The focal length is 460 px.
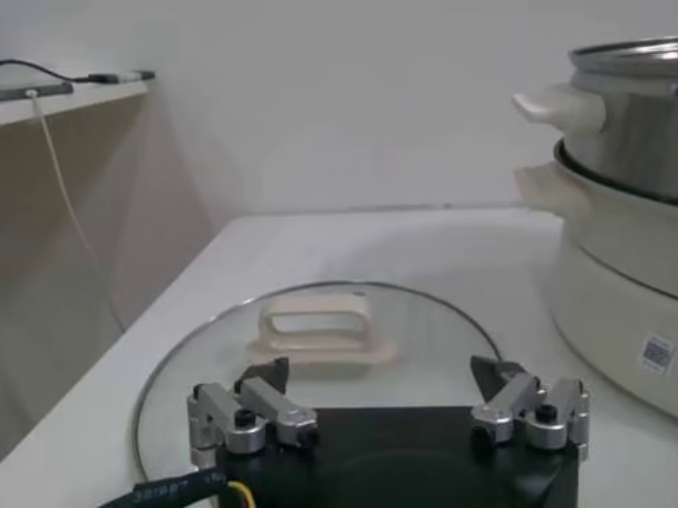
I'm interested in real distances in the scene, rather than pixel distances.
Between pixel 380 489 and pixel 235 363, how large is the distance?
28.0 cm

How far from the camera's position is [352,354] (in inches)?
13.24

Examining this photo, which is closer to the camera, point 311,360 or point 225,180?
point 311,360

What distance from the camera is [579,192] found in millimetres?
296

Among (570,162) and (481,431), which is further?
(570,162)

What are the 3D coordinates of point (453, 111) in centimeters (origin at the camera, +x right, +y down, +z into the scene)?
(15.5, -19.2, 60.7)

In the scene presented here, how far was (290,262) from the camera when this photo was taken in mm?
554

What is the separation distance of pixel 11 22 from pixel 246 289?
1.742ft

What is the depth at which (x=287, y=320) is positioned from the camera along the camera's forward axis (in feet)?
1.15

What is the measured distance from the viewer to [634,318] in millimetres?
279

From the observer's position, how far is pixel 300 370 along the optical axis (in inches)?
14.53

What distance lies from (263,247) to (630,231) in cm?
43.3

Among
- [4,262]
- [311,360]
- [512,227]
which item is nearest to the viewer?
[311,360]

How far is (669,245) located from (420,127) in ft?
1.37

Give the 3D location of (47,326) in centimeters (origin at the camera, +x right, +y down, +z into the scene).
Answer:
(-55.1, 13.7, 87.4)

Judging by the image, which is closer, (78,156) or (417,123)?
(417,123)

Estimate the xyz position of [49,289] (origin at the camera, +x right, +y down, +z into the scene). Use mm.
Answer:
(-523, 64, 835)

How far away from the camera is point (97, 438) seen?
0.33 m

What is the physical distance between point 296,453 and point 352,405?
0.632 ft

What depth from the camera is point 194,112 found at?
0.67 m

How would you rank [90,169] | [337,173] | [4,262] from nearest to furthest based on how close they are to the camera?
[337,173], [90,169], [4,262]

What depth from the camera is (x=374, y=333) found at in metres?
0.34

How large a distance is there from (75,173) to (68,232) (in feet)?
0.35
